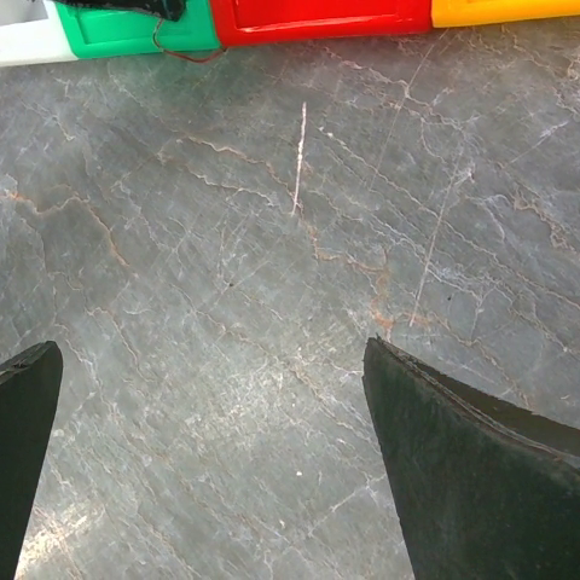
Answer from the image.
tool tip to the white bin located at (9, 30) (cm) = 36
